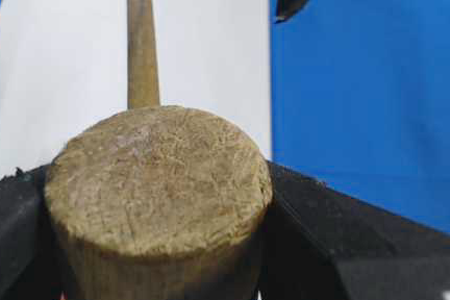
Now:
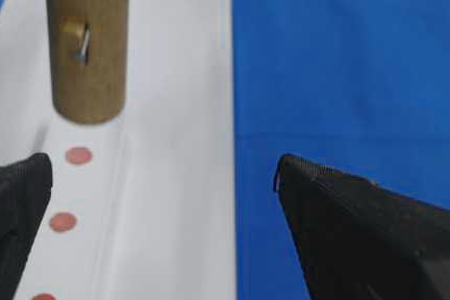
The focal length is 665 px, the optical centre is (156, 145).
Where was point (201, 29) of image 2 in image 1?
[234, 34]
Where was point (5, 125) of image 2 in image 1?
[1, 153]
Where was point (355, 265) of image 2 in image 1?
on the gripper
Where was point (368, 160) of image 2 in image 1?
[434, 210]
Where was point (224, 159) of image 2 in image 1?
hidden
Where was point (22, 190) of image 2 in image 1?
on the gripper
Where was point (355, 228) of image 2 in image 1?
on the gripper
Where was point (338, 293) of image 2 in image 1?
on the gripper
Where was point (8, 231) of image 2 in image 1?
on the gripper
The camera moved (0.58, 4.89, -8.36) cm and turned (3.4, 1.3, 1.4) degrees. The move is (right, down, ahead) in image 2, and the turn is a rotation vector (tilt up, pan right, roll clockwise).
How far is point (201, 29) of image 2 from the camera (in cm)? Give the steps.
In image 1: (234, 34)
Lens distortion: small
Without the rotation = (234, 34) rotated by (-3.4, -1.3, -1.4) degrees = (216, 73)
Parallax in y = 73 - 29 = 44 px
Pixels from centre = 73 - 145 = -72 px
Depth = (focal length * move down - pixels from centre * move ahead) / parallax = (665 * 4.89 - (-72) * (-8.36)) / 44 = (3251.85 - 601.92) / 44 = 2649.93 / 44 = 60.2 cm
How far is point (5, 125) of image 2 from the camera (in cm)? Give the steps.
In image 1: (1, 153)
Lens distortion: small
Without the rotation = (1, 153) rotated by (-3.4, -1.3, -1.4) degrees = (-15, 197)
Parallax in y = 197 - 125 = 72 px
Pixels from centre = 197 - 145 = 52 px
Depth = (focal length * move down - pixels from centre * move ahead) / parallax = (665 * 4.89 - 52 * (-8.36)) / 72 = (3251.85 - (-434.72)) / 72 = 3686.57 / 72 = 51.2 cm
